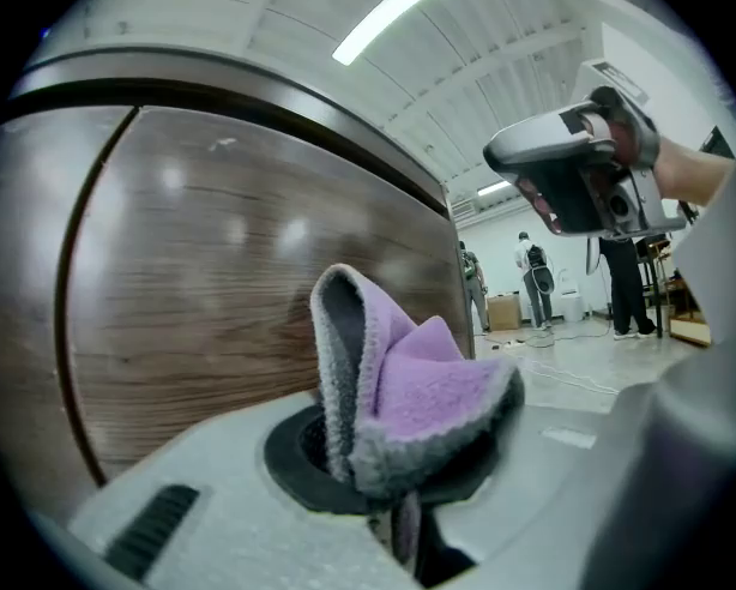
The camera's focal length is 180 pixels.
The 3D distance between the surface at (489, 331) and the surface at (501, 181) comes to 283.2 centimetres.
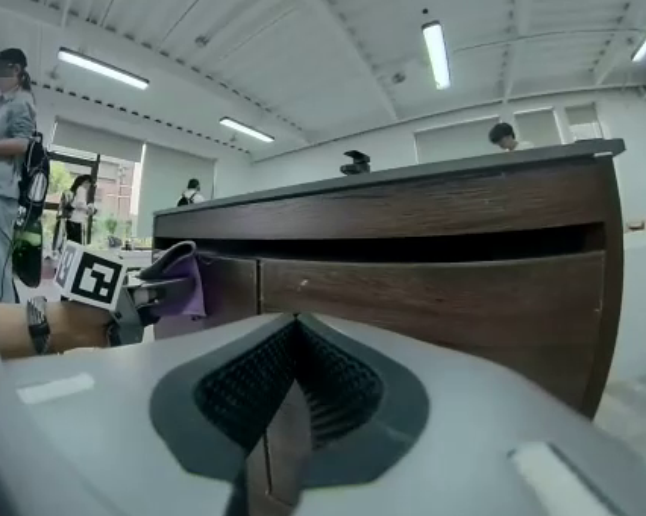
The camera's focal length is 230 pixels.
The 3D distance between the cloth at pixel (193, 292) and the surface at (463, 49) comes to 366.7 centimetres.
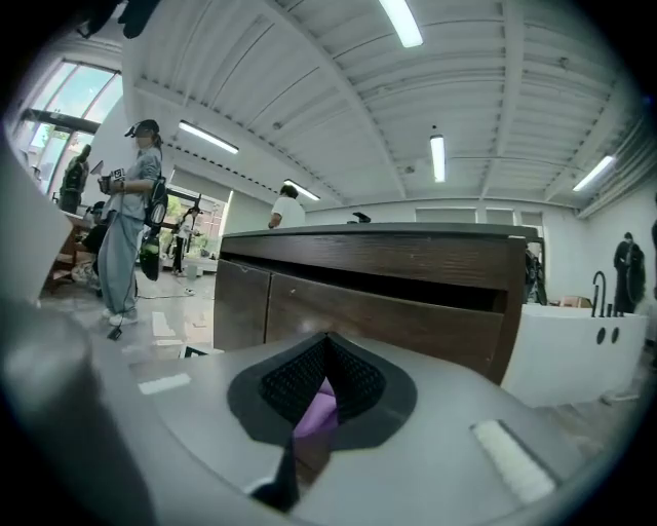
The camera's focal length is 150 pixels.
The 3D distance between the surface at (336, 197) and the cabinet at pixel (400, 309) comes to 471.4 centimetres.
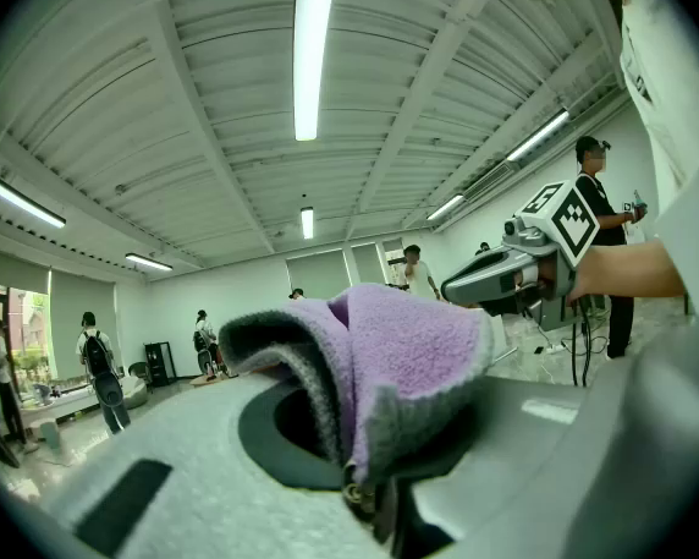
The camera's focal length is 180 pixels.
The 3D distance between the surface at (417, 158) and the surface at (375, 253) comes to 296.6 centimetres.
